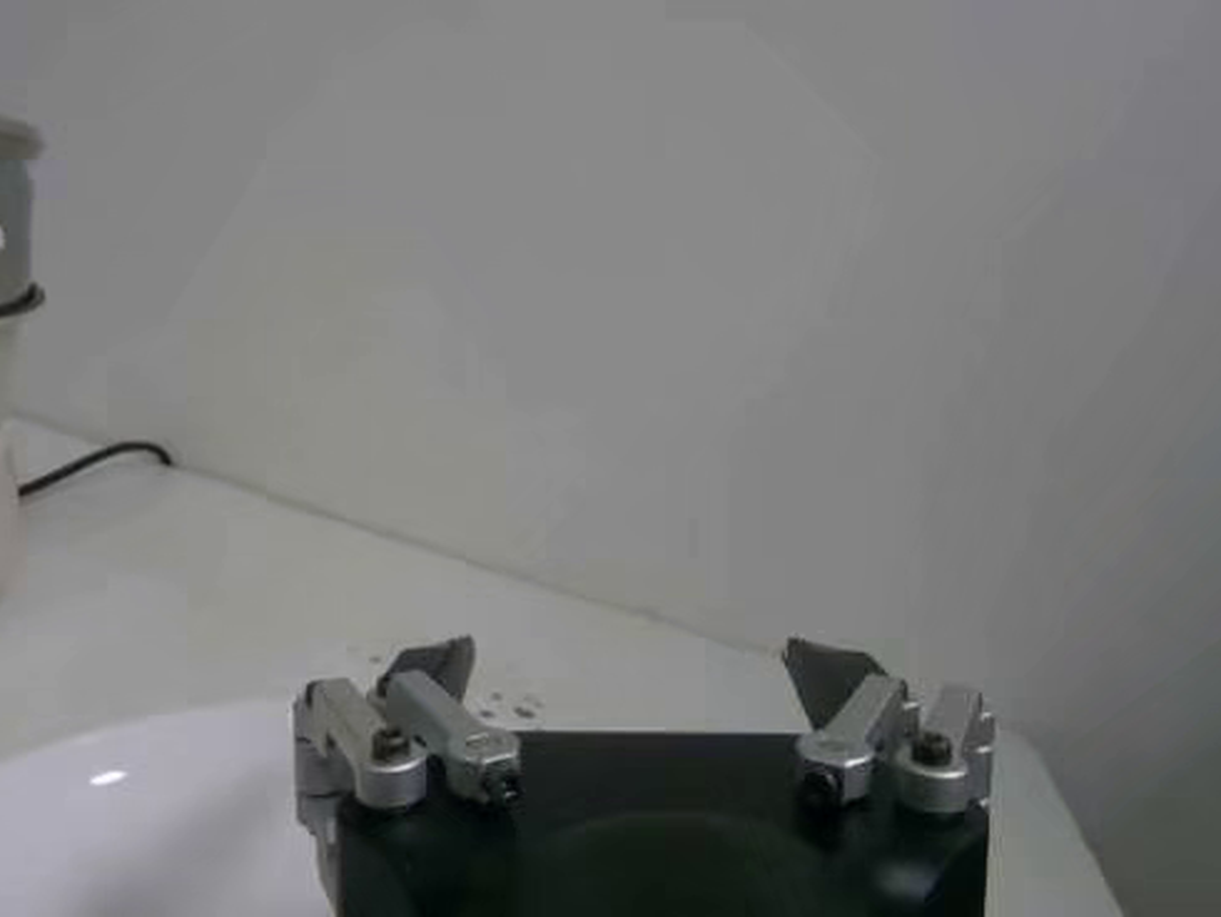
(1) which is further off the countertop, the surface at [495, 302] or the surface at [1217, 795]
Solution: The surface at [495, 302] is higher.
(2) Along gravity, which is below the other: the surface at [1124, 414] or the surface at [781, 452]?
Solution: It's the surface at [781, 452].
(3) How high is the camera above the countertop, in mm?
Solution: The camera is at 230 millimetres.
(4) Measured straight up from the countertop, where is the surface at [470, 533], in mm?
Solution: It's 21 millimetres up.
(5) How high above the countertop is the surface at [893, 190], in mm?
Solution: It's 294 millimetres up.
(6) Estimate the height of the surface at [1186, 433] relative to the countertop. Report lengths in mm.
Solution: Its height is 203 millimetres.
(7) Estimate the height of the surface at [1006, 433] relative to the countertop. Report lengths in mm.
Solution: Its height is 179 millimetres.
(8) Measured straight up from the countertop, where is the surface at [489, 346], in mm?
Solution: Its height is 153 millimetres.
